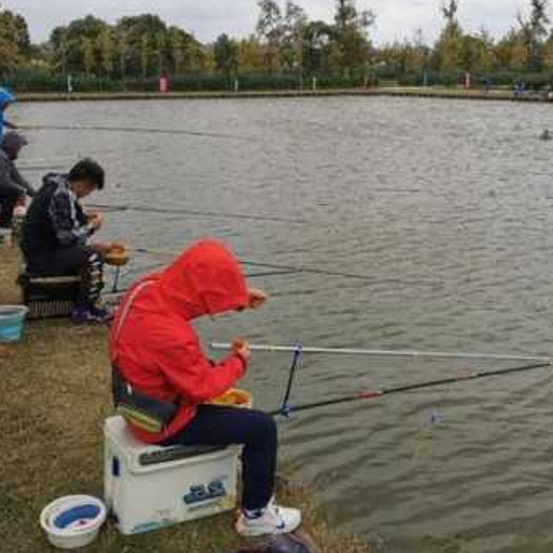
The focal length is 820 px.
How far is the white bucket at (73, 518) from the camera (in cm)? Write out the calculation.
Endpoints: (39, 520), (106, 520)
True span: about 27.8 cm
Span in the image = 106 - 39 = 67 px
Distance = focal length * true span / span in the image = 820 * 27.8 / 67 = 340.2 cm
